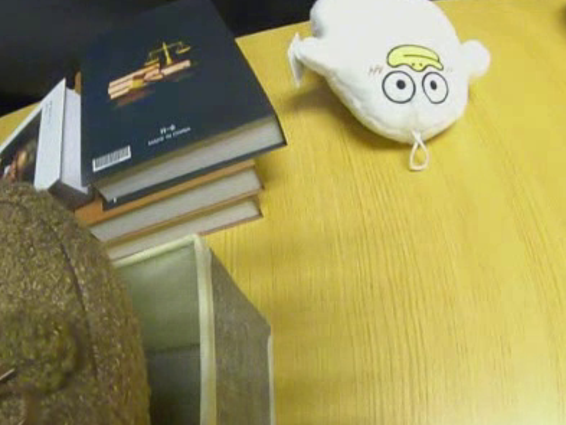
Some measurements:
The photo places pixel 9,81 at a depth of 0.675 meters.
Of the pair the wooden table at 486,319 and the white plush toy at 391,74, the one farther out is the white plush toy.
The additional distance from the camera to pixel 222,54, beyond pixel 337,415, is 0.092 meters.
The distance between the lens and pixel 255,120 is 0.355 meters.
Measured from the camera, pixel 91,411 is 0.101 meters away.
